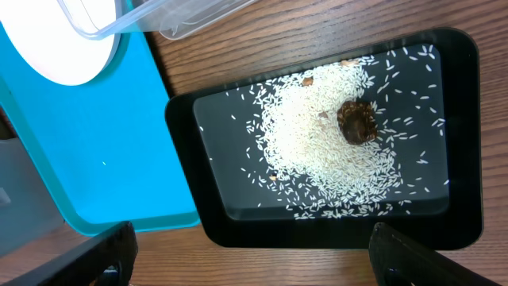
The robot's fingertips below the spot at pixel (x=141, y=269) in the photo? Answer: No.
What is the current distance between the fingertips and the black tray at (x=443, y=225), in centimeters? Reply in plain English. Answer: Measured from the fingertips, the black tray at (x=443, y=225) is 24.1 cm away.
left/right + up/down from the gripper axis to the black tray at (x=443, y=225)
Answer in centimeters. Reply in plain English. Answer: The sideways and vertical offset from the gripper's axis to the black tray at (x=443, y=225) is 18.3 cm to the right and 10.3 cm down.
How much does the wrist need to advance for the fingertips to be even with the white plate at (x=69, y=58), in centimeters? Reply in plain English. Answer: Counting only the direction the gripper points, the white plate at (x=69, y=58) is ahead of the jaw tips by 27.6 cm.
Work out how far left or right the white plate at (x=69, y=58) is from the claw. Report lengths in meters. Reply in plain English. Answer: The off-center distance of the white plate at (x=69, y=58) from the gripper centerline is 0.241 m to the left.
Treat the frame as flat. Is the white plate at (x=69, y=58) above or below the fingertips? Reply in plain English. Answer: The white plate at (x=69, y=58) appears above the fingertips in the frame.
